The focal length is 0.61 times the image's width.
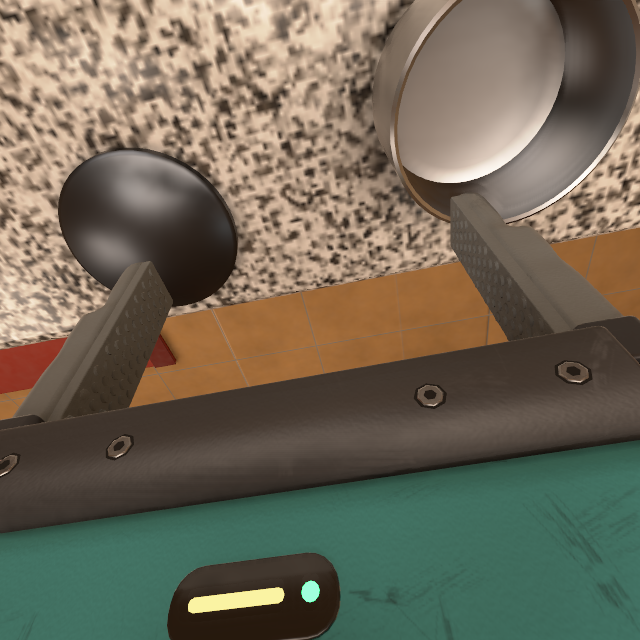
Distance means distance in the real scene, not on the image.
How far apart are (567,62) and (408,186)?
12.4 centimetres

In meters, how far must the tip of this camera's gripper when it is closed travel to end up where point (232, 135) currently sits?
0.15

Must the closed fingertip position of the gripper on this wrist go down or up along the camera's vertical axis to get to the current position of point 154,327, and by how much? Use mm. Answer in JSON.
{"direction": "down", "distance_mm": 28}

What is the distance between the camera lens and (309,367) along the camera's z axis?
1.48 meters

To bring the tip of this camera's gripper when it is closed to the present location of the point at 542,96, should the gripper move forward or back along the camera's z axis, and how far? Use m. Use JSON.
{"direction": "forward", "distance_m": 0.092}

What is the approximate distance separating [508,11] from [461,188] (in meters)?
0.09

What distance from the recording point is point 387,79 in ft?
0.66

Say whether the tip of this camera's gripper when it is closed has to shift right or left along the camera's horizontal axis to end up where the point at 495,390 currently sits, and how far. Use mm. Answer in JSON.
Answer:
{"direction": "right", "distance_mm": 33}

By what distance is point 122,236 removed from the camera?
0.29 meters

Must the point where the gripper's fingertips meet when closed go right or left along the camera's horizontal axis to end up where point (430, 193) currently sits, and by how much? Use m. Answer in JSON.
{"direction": "right", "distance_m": 0.075}

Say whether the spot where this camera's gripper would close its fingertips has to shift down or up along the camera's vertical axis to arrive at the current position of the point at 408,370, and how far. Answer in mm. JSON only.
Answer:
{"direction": "down", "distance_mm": 34}

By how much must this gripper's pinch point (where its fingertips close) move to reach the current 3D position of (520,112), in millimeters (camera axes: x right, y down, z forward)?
(132, -104, 98)

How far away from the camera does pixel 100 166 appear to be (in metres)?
0.26

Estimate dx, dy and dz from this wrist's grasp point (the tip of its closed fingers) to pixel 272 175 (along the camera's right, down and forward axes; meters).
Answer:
(-0.025, -0.073, 0.120)

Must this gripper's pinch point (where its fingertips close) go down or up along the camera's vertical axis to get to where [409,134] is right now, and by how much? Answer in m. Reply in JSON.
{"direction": "up", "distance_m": 0.093}

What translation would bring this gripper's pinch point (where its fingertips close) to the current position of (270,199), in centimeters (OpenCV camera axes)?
(-2.8, -6.0, 13.1)

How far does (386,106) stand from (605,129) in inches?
4.42

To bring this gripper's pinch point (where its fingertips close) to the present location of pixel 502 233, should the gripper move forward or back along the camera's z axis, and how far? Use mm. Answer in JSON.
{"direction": "back", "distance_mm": 38}

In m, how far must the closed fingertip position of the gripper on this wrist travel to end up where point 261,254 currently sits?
0.17

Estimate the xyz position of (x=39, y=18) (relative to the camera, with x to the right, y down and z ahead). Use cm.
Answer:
(-15.1, -16.2, 21.4)
